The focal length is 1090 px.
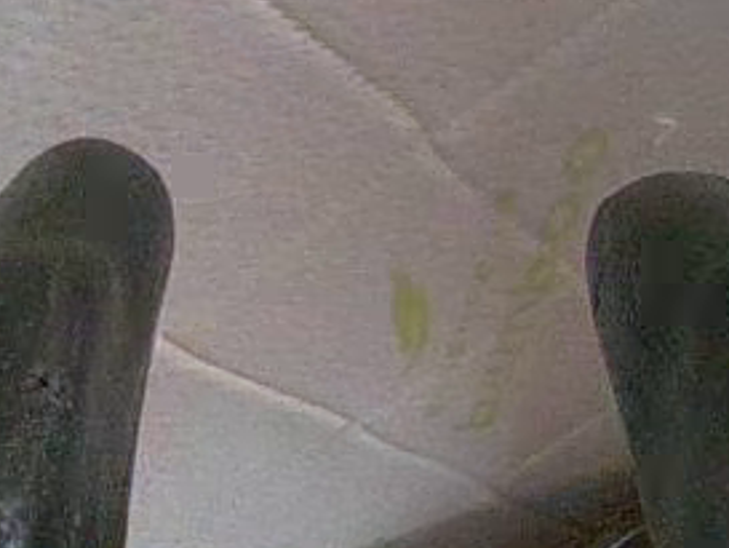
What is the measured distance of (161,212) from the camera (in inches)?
3.94

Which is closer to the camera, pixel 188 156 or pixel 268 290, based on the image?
pixel 188 156

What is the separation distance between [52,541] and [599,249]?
6.2 centimetres

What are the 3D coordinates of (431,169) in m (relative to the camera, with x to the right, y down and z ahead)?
(0.018, -0.030, 0.310)

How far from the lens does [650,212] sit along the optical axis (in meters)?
0.10

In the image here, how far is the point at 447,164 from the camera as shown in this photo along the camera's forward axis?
0.31m

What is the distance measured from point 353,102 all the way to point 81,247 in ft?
0.67

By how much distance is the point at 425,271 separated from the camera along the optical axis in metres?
0.35

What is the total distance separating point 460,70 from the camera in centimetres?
28.1

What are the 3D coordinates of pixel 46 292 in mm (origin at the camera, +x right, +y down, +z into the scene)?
(-22, 1, 73)

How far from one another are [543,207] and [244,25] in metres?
0.13

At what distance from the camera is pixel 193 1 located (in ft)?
0.78

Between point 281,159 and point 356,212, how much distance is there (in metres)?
0.04

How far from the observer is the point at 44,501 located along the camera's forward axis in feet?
0.20

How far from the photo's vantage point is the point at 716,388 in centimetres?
7.9

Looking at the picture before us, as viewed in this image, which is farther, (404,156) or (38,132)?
(404,156)

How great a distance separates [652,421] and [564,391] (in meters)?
0.36

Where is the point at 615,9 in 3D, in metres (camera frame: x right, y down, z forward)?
(0.066, -0.070, 0.282)

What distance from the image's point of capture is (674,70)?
0.31 meters

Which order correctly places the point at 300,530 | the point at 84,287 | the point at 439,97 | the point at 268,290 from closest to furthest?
the point at 84,287
the point at 439,97
the point at 268,290
the point at 300,530

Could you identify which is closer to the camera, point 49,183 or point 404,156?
point 49,183

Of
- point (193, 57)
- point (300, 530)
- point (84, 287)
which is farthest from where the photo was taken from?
point (300, 530)

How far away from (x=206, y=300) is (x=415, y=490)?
0.19 meters
